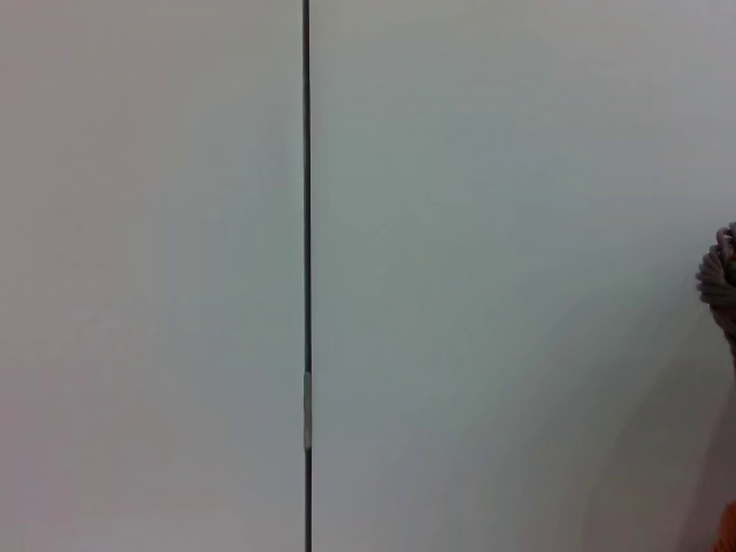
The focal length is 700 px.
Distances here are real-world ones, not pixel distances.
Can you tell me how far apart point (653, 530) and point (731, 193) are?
21.0 cm

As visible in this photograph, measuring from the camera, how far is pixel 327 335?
0.427 m

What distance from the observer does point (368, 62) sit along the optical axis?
41.8 centimetres

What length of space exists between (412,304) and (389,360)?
3.7 cm

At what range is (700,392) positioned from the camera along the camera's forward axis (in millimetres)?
430

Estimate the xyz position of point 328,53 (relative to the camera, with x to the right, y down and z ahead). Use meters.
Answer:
(-0.019, -0.134, 0.418)

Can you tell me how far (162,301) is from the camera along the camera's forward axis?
42.4 centimetres

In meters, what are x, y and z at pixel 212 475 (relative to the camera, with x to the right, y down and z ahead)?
(-0.090, 0.120, 0.430)

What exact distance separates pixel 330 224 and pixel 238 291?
6.9 cm

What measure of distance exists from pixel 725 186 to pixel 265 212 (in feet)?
0.904

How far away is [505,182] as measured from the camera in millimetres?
422

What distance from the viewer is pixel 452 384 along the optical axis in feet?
1.406

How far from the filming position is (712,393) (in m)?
0.430

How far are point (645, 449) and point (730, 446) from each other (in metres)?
0.051

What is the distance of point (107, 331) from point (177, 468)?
93mm

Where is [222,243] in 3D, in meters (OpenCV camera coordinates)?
(-0.083, -0.022, 0.422)

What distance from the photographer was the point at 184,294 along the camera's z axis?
1.390 ft

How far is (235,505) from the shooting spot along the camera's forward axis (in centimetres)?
43.1
